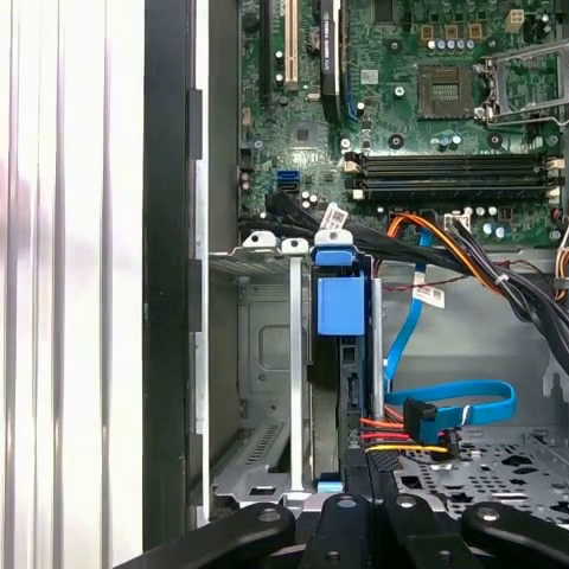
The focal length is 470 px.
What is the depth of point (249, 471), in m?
0.24
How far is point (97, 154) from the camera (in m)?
0.38
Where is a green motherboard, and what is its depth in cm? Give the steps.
Position in the image: (409, 53)
Endpoints: (241, 123), (555, 123)
Span in pixels = 555 - 241 = 314 px
Real span: about 23.7 cm
Depth = focal length * real span / span in pixels = 470 * 23.7 / 314 = 35.5 cm
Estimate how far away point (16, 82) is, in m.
0.39
